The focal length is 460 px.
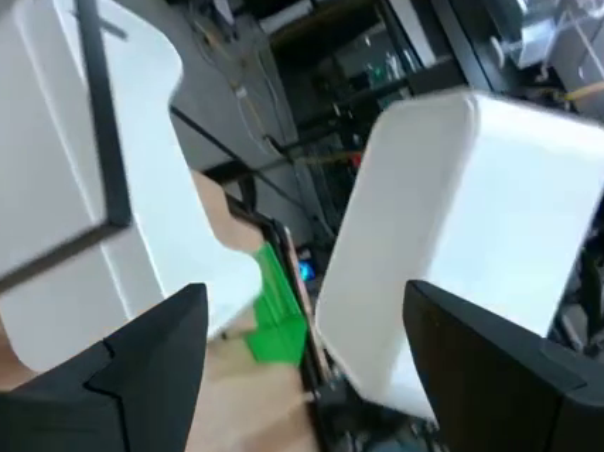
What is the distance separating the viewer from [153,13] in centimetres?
309.0

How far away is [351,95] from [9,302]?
4816mm

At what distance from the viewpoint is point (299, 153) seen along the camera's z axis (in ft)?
16.312

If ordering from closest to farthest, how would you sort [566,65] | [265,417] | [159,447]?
[159,447]
[265,417]
[566,65]

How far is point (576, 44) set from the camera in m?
4.436

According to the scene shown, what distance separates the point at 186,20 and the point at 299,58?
1481mm

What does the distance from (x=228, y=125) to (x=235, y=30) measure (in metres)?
1.274

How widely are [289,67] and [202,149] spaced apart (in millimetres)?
2178

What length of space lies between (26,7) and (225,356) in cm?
45.1

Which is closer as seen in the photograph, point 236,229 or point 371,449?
point 236,229

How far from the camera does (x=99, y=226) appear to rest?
143 mm

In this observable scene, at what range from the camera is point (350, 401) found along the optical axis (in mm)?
825

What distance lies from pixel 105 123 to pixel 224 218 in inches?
17.49

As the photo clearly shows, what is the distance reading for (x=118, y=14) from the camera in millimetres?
296

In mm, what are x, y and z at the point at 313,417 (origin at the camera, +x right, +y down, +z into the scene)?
(18, 326, 783)

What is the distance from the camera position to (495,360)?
0.241 ft

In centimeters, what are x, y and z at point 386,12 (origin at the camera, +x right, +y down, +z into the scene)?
(85.1, -217.6, 471.1)

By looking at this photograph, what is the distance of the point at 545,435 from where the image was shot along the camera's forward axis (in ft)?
0.208

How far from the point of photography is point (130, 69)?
0.320m

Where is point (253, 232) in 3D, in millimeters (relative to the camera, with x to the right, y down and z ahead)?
(-87, 11, 810)

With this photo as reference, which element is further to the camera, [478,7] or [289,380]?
[478,7]

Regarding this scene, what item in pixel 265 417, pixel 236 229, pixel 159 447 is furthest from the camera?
pixel 236 229

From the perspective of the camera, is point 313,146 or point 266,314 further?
point 313,146
